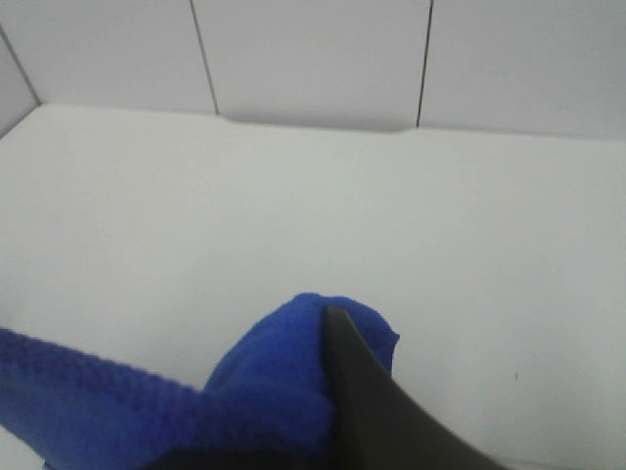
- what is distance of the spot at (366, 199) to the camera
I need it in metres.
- 0.608 metres.
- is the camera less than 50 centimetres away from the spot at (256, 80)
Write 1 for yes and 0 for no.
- 0
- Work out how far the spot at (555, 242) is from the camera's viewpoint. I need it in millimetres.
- 543 millimetres.
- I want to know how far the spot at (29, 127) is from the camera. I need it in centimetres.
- 76.9 centimetres.
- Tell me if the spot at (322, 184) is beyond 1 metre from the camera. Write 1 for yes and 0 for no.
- 0
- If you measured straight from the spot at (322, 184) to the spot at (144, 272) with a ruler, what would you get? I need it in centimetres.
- 24.1 centimetres.
